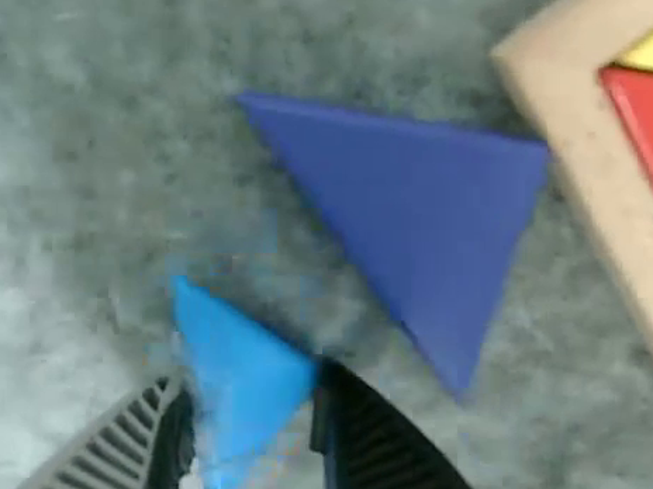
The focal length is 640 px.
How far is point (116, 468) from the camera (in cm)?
9.5
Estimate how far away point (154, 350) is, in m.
0.12
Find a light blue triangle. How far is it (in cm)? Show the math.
Pixel: (237, 374)
Edge pixels: (194, 393), (316, 372)
Size in the image = sqrt((316 - 194)**2 + (393 - 372)**2) = 124 px
True size ~ 2.3 cm
Depth = focal length * true size / size in the image = 640 * 2.3 / 124 = 11.9 cm
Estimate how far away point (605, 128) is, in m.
0.09
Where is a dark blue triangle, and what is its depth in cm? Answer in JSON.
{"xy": [418, 219], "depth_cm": 10.1}
